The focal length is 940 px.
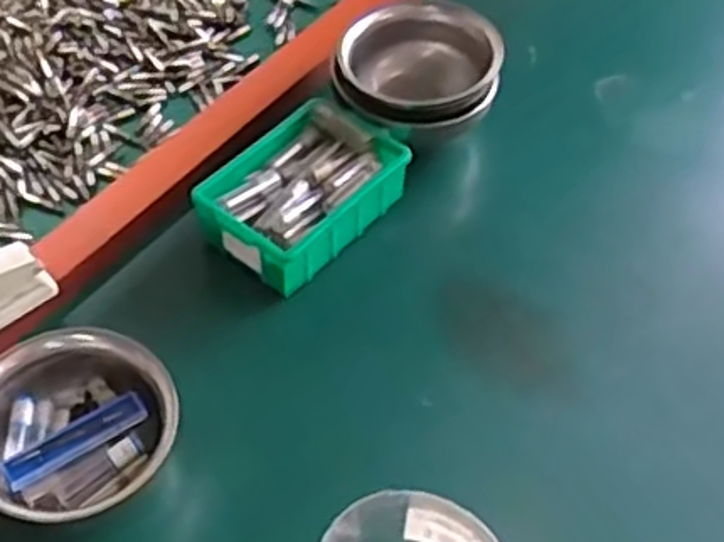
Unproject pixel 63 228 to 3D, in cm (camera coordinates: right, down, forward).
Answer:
(-21.9, -3.2, 67.9)

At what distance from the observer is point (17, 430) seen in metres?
0.57

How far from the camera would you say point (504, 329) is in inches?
26.50

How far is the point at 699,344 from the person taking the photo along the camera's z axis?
645mm

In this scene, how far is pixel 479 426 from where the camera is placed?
2.079 ft

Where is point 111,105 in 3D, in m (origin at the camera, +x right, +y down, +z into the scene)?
(-0.207, -0.138, 0.774)

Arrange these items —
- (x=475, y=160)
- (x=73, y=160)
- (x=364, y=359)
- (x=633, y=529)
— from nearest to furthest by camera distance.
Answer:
(x=633, y=529), (x=364, y=359), (x=73, y=160), (x=475, y=160)

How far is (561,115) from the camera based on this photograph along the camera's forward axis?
821mm

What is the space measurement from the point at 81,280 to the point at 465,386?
0.28 m

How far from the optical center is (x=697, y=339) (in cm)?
64.6

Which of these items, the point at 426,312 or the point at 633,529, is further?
the point at 426,312

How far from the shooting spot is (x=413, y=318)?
0.69 meters

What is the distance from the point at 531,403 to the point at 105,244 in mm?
319

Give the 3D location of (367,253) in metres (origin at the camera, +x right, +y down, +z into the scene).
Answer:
(0.004, -0.013, 0.718)

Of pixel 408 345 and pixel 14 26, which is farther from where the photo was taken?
pixel 14 26

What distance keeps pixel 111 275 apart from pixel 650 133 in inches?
18.13

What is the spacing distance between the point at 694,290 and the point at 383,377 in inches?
8.80

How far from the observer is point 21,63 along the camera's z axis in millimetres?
758

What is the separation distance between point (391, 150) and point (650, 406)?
257 millimetres

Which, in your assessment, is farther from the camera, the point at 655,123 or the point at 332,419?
the point at 655,123

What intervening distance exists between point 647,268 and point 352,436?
0.24 m

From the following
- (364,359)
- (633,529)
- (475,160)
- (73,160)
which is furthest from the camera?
(475,160)

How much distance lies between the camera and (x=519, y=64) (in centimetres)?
85.7
